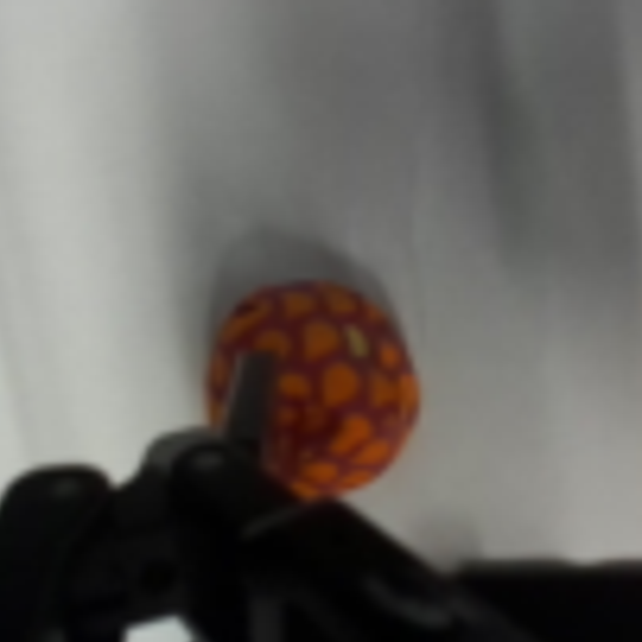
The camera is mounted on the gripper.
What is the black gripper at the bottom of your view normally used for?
Grasping and holding objects
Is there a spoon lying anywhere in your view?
No, there is no spoon in view.
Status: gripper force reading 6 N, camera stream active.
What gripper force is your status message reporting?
6 N
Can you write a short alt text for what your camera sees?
A blurry view of a black gripper at a round, orange-and-dark-red patterned object on a pale grey surface.
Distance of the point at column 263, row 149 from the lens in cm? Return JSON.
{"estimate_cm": 25.1}
